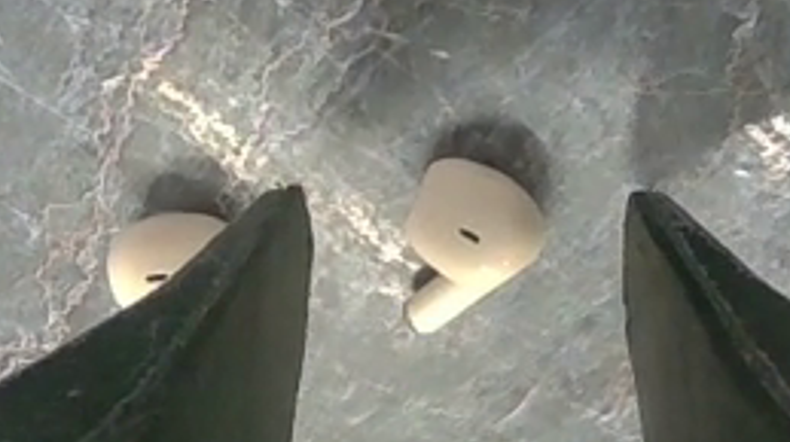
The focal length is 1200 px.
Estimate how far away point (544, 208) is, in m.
0.161
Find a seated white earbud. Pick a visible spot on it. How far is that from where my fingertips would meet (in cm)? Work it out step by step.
Where the fingertips would meet: at (466, 217), depth ≈ 14.9 cm
Seated white earbud: at (471, 224), depth ≈ 15.6 cm
Forward = object depth - fingertip depth = 15.6 - 14.9 = 0.7 cm
Right of the fingertips ≈ 0.0 cm
Down from the fingertips ≈ 0.2 cm
Total distance = √(forward² + right² + down²) = √(0.7² + 0.0² + 0.2²) = 0.7 cm
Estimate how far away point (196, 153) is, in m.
0.167
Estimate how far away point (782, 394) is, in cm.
8.3
